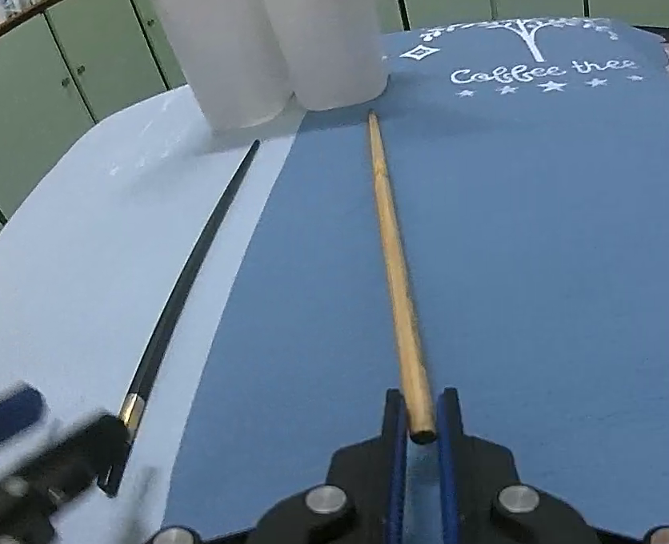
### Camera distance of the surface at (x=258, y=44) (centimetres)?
Close to 31.1 cm.

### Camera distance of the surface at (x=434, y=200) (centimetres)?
Close to 21.9 cm.

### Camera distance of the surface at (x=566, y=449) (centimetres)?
Close to 11.9 cm.

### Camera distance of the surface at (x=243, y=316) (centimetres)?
Close to 20.1 cm.

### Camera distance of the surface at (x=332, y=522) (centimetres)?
Close to 7.3 cm.

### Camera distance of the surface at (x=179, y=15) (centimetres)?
Close to 29.0 cm.

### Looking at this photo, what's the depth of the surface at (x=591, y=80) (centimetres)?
Roughly 26.8 cm.

